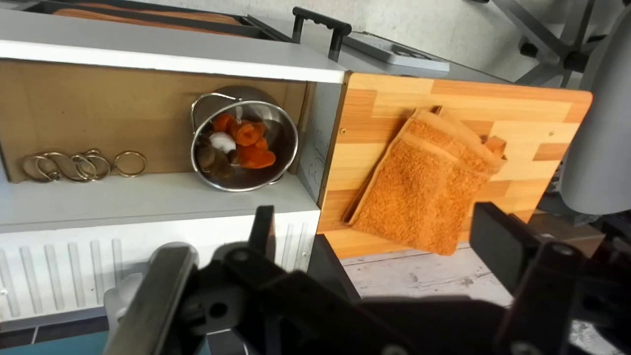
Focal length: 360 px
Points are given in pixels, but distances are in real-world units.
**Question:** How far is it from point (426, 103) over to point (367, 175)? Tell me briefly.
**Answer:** It's about 105mm.

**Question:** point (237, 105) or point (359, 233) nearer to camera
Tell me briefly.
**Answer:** That would be point (237, 105).

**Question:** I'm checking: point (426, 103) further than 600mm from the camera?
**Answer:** nope

